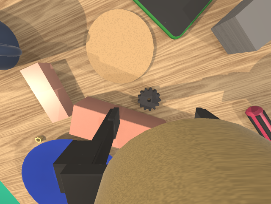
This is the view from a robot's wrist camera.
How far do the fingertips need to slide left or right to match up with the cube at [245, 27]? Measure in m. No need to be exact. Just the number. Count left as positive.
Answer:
-0.08
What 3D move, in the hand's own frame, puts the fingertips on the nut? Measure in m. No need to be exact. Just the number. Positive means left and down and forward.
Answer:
+0.19, +0.07, +0.06
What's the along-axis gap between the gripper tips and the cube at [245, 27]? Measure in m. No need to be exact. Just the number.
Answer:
0.01
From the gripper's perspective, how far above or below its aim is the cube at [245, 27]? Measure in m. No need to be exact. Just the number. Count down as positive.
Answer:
-0.09
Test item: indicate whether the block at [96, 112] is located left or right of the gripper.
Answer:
left
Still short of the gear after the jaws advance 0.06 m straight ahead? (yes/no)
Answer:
No
